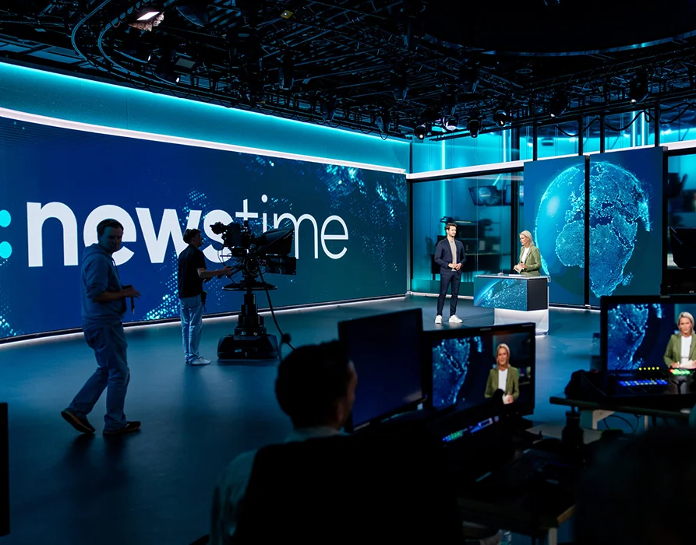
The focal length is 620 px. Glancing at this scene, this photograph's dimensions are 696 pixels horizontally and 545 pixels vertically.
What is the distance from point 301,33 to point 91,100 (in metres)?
3.62

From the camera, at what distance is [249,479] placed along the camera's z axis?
1303 mm

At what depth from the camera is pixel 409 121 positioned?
14.4m

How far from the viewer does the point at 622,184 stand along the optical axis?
38.2ft

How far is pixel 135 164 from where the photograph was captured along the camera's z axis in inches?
400

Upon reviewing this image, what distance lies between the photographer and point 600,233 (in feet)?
39.2

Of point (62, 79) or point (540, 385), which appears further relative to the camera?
point (62, 79)

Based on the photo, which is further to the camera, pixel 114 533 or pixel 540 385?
pixel 540 385

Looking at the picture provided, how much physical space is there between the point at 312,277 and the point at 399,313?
423 inches

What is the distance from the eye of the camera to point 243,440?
455cm

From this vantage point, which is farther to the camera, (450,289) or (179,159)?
(450,289)

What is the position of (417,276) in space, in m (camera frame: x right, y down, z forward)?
(1.77, 0.11, 15.87)

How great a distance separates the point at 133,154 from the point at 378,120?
248 inches

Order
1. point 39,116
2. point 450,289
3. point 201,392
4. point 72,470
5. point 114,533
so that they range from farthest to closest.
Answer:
point 450,289 → point 39,116 → point 201,392 → point 72,470 → point 114,533

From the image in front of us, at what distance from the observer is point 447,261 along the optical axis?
1056 cm

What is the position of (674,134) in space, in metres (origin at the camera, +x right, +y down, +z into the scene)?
(6.03, -2.55, 11.47)

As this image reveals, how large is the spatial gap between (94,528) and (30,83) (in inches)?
308

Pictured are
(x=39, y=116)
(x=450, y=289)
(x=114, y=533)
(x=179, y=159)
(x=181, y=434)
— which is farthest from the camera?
(x=450, y=289)

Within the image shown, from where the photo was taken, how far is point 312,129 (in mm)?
13391

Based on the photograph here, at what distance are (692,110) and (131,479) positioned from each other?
11523 millimetres

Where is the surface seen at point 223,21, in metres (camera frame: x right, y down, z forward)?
(-1.69, -3.41, 8.44)

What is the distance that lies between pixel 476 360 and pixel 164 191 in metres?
8.97

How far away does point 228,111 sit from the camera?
38.8ft
